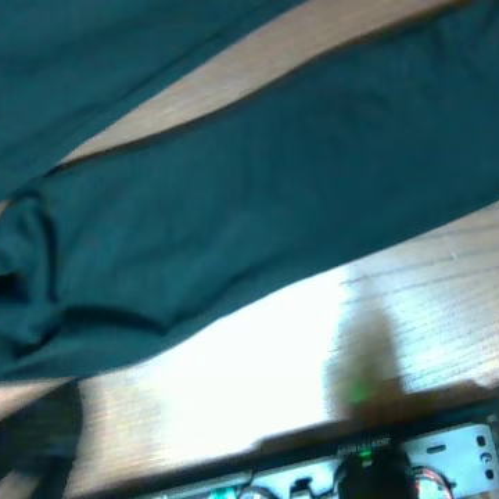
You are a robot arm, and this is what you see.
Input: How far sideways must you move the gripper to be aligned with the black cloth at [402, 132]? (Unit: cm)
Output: right 7.5 centimetres
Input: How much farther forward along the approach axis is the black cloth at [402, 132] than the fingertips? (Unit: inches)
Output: about 9.4 inches
